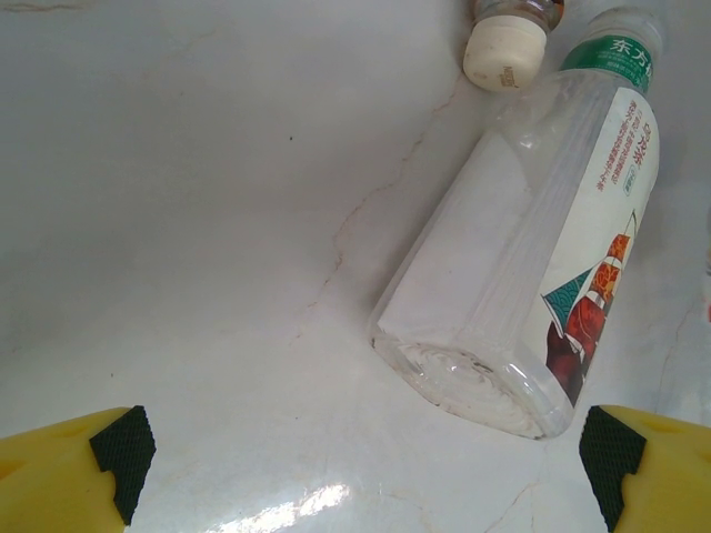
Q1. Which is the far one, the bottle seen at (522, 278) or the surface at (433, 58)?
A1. The surface at (433, 58)

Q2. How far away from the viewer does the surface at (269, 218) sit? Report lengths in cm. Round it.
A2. 15 cm

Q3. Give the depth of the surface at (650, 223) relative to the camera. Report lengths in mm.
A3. 290 mm

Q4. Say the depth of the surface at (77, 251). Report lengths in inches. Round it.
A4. 5 in

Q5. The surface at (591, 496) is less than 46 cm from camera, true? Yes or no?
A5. Yes

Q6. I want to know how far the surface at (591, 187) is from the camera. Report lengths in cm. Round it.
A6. 14 cm

